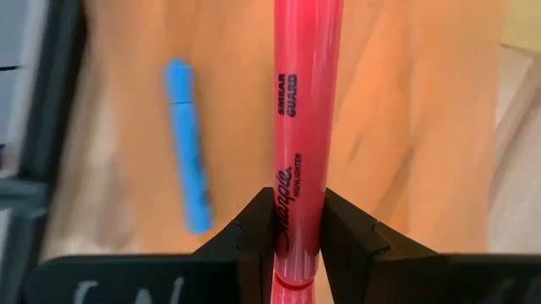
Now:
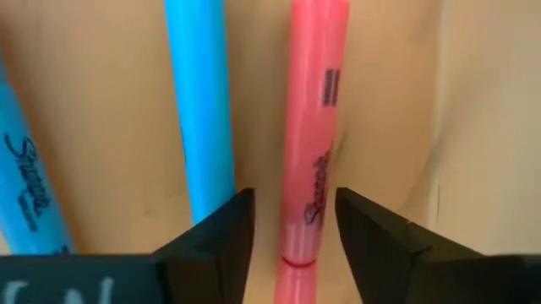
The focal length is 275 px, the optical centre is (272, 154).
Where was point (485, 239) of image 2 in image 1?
[446, 203]
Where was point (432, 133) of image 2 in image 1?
[410, 135]
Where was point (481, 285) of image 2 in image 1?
on the gripper
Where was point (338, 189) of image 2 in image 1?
on the gripper
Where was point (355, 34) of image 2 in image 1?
[366, 80]
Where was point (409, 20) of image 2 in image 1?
[395, 74]
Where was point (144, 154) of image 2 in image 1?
[249, 140]
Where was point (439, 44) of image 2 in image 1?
[412, 86]
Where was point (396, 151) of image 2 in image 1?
[389, 145]
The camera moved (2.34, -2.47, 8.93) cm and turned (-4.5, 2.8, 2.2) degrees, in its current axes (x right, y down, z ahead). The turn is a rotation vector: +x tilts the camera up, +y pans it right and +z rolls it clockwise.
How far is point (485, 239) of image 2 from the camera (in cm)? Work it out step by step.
In image 1: (446, 203)
Lens distortion: small
Corrected for the turn = (446, 203) rotated by (4.5, -2.8, -2.2) degrees = (427, 174)
Shift in y = 174 - 239 = -65 px
Pixels from centre = 174 - 154 = 20 px
Depth = (focal length × move down - pixels from centre × move ahead) / shift = (275 × (-2.47) - 20 × 8.93) / (-65) = (-679.25 - 178.6) / (-65) = -857.85 / (-65) = 13.2 cm
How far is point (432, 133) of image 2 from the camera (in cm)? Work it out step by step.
In image 1: (410, 135)
Lens distortion: small
Corrected for the turn = (410, 135) rotated by (4.5, -2.8, -2.2) degrees = (394, 109)
Shift in x = 394 - 432 = -38 px
Pixels from centre = 394 - 272 = 122 px
Depth = (focal length × move right - pixels from centre × move ahead) / shift = (275 × 2.34 - 122 × 8.93) / (-38) = (643.5 - 1089.46) / (-38) = -445.96 / (-38) = 11.7 cm
